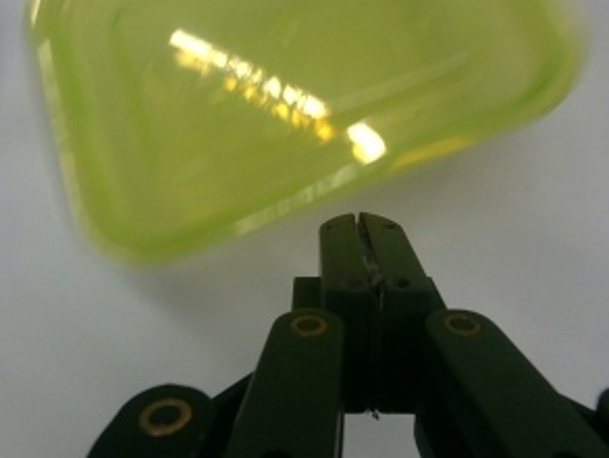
- Estimate how far the white table at pixel (605,134) lies from the spot at pixel (348,269) in the physical scene.
A. 13.6 centimeters
B. 28.5 centimeters
- A
- what is distance of the spot at pixel (547,346) to the camera
A. 25.8 centimeters
B. 15.5 centimeters
- B
- Would you say the spot at pixel (348,269) is behind the spot at pixel (173,78), depth-wise, from the camera's view?
A. No
B. Yes
- A
- What's the camera's distance to the spot at pixel (86,142)?
A. 13.1 centimeters
B. 9.1 centimeters
C. 18.9 centimeters
D. 27.2 centimeters
- C
